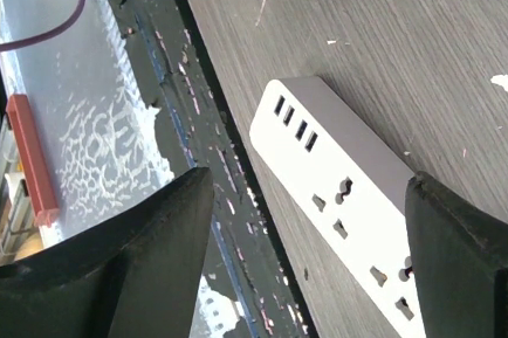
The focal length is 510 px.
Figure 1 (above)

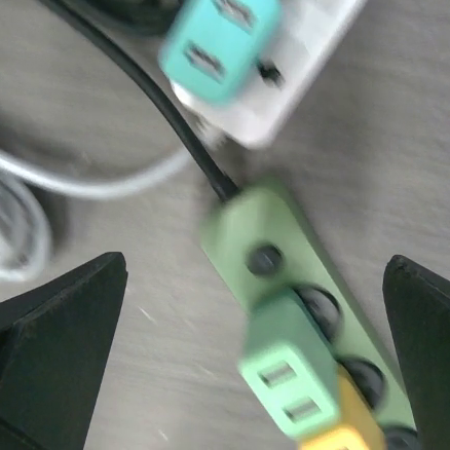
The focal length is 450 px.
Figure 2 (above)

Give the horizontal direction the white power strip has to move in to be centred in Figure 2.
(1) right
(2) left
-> 2
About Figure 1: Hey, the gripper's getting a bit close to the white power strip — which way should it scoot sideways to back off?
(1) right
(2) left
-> 2
